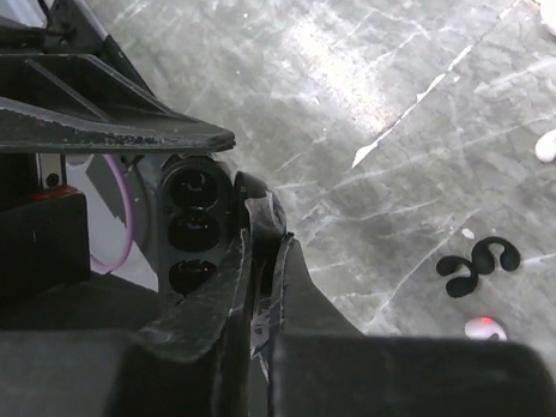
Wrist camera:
Question: I'm checking: point 46,247 further than 11cm from the camera? (yes/no)
Answer: yes

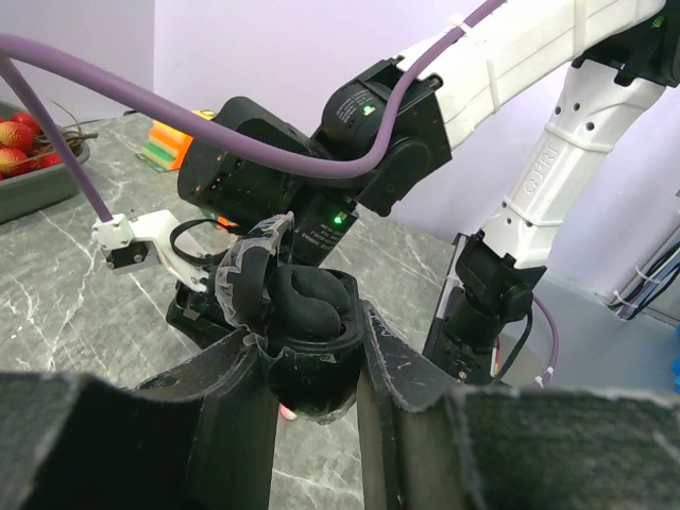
Question: I'm checking: point 529,294 further than 30cm from the camera? (yes/no)
Answer: yes

